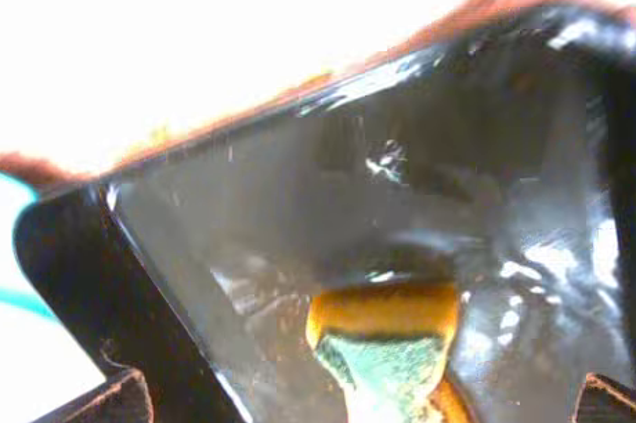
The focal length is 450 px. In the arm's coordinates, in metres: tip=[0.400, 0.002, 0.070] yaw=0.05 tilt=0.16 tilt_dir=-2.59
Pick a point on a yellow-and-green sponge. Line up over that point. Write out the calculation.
Yellow-and-green sponge: pixel (393, 346)
Spot straight below the gripper: (390, 233)
Error right in the picture ≈ 0.005 m
Error up in the picture ≈ -0.028 m
Picture right, in the arm's axes = (cos(yaw), sin(yaw)) = (cos(0.05), sin(0.05)) = (0.999, 0.050)
Picture up, in the arm's axes = (-sin(yaw), cos(yaw)) = (-0.050, 0.999)
Move = error right * picture right + error up * picture up = 0.005 * (0.999, 0.050) + (-0.028) * (-0.050, 0.999) = (0.006, -0.028) m
New position = tip + move = (0.400, 0.002) + (0.006, -0.028) = (0.406, -0.026) m
Distance to move = sqrt(0.006^2 + (-0.028)^2) = 0.029 m
Lined up before moving (within 0.02 m)? 0.029 >= 0.02, so no
